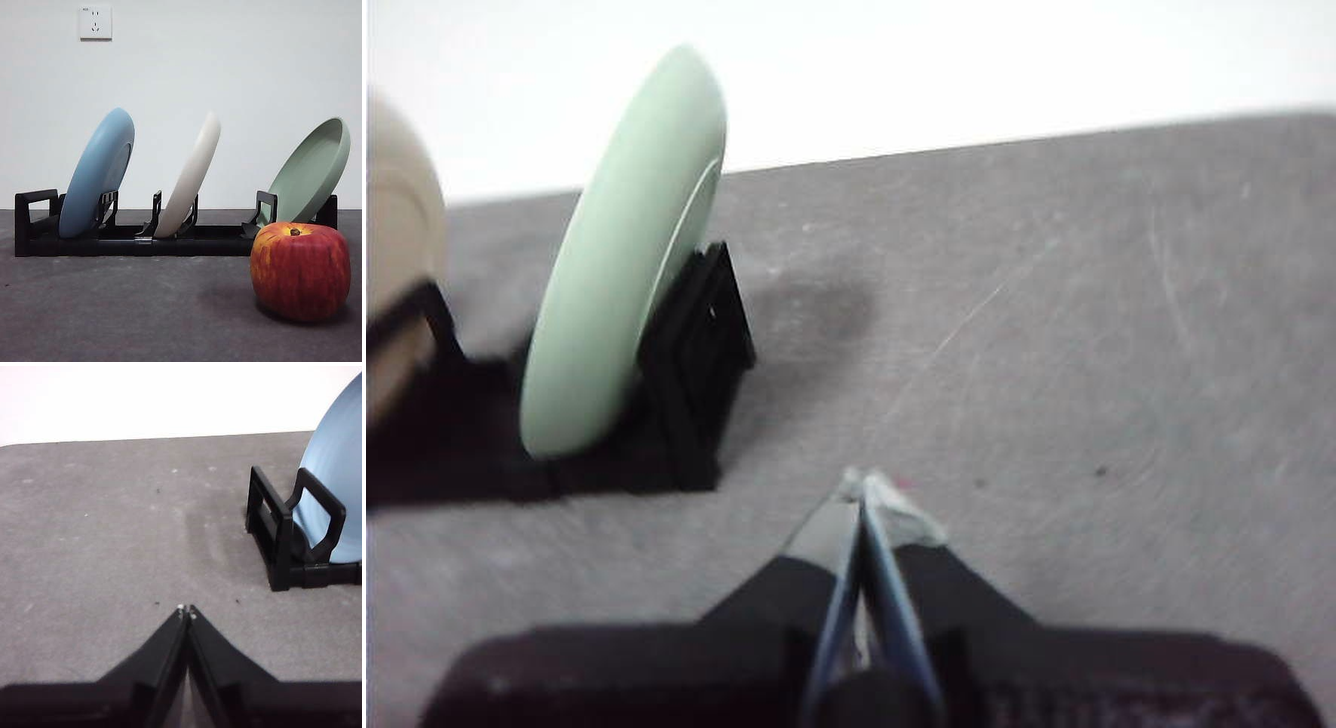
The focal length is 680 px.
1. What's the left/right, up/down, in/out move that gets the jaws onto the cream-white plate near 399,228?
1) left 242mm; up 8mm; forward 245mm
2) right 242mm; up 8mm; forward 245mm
1)
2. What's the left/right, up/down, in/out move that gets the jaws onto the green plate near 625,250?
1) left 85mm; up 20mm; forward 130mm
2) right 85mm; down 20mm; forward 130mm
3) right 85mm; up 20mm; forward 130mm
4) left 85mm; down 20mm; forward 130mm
1)
